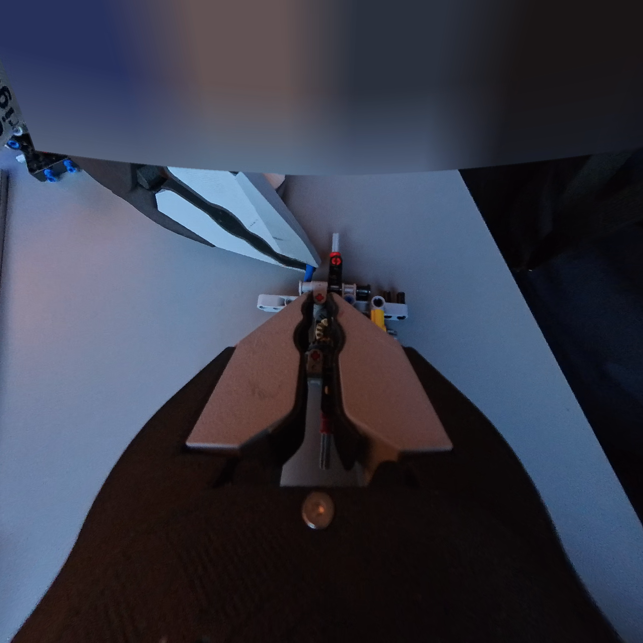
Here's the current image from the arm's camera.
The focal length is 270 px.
Between the grey table @ (104, 330) and the surface at (381, 183), the one more in the foreground is the grey table @ (104, 330).
The distance from the camera to the blue pin @ (308, 272) comes out to six inches.
Between the surface at (224, 444) and the surface at (571, 173), the more distant from the lens is the surface at (571, 173).
The depth of the surface at (498, 251) is seven inches.
